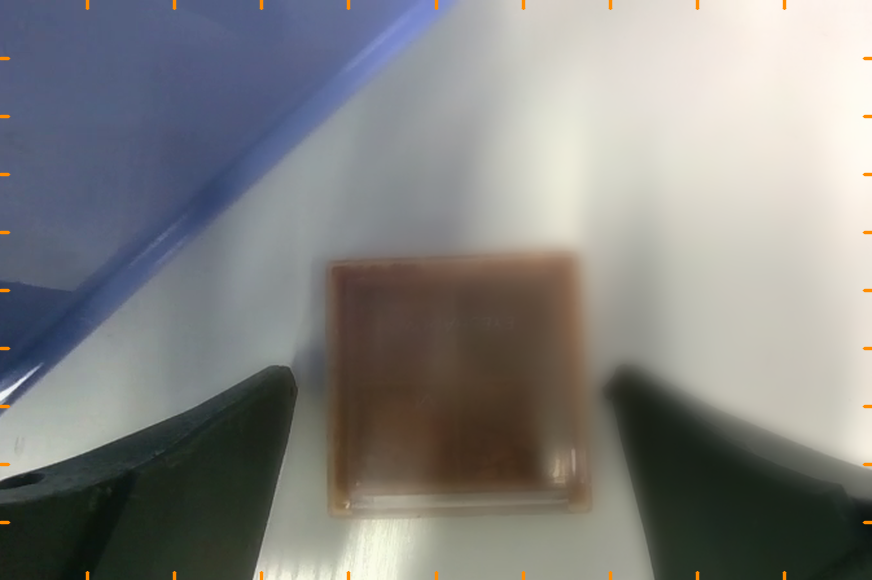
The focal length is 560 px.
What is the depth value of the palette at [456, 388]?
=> It's 15.2 cm away.
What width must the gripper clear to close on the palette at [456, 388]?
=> Best guess: 6.9 cm.
